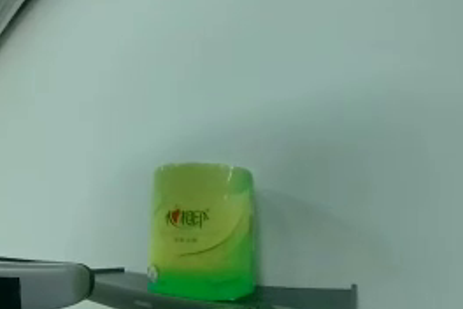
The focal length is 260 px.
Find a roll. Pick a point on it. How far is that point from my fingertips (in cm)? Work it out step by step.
Where the fingertips would meet: pixel (240, 302), depth ≈ 10.7 cm
Roll: pixel (204, 232), depth ≈ 19.5 cm
Ahead = object depth − fingertip depth = 19.5 − 10.7 = 8.8 cm
Right of the fingertips ≈ -3.3 cm
Down from the fingertips ≈ -1.2 cm
Straight-line distance = √(ahead² + right² + down²) = √(8.8² + (-3.3)² + (-1.2)²) = 9.5 cm
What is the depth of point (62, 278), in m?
0.13
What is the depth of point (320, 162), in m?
0.25
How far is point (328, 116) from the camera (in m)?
0.26
